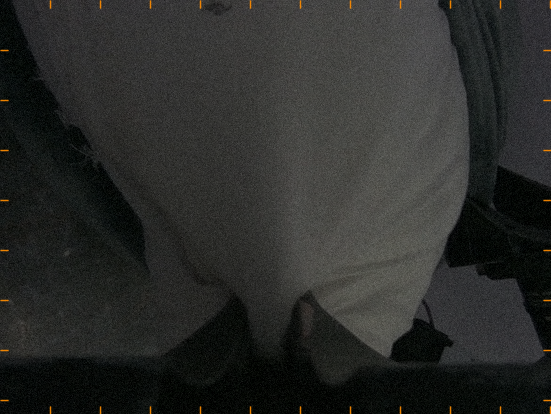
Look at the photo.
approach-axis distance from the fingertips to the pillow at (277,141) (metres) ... 0.029
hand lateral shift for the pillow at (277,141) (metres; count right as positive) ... 0.002
